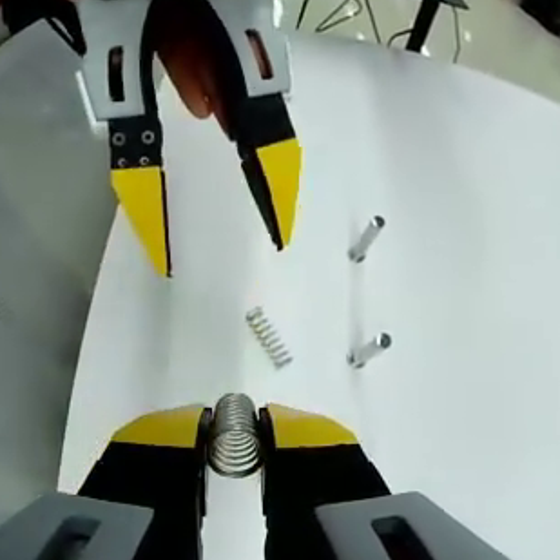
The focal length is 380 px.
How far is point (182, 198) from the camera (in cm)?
36.3
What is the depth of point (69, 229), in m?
0.346
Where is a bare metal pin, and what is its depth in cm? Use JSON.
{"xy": [376, 225], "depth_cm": 28.7}
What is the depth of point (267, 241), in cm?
34.2
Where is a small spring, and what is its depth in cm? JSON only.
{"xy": [267, 334], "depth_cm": 29.6}
